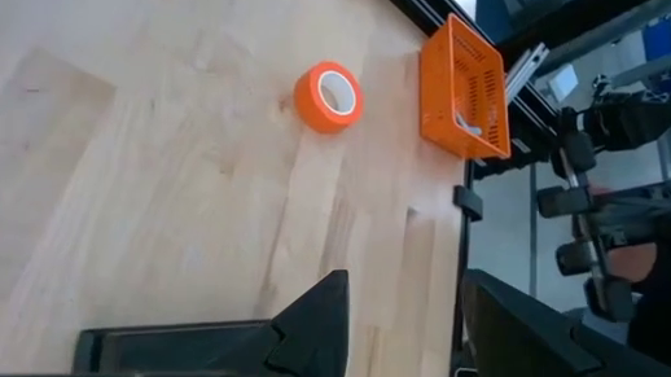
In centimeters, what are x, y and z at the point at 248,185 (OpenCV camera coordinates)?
(-6.7, -0.2, 33.4)

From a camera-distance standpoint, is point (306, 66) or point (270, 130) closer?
point (270, 130)

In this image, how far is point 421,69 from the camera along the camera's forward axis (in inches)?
20.47

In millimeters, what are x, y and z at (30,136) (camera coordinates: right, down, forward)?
(-176, -30, 256)

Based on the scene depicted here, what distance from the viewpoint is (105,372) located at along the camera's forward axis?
0.205m

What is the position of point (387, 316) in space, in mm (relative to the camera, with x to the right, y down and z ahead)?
(50, 121, 389)

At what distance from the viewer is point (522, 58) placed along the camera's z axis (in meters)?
0.546

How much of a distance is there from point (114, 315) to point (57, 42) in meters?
0.174

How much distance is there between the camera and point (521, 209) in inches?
92.77

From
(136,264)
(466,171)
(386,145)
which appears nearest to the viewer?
(136,264)

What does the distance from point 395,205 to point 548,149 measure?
1.369 feet

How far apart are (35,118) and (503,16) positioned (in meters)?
2.010

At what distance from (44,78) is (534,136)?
65.6 centimetres

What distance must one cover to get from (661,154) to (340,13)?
3.652 metres

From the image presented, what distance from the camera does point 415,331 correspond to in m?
0.406

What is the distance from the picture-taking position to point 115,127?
11.25 inches

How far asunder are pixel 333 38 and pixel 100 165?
261 mm

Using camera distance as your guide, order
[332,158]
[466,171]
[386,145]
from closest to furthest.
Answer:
[332,158] → [386,145] → [466,171]

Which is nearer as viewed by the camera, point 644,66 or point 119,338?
point 119,338

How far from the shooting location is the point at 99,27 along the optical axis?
296 millimetres

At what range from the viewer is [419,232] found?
448 mm

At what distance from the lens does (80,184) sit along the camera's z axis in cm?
26.4

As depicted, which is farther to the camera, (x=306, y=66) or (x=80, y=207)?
(x=306, y=66)
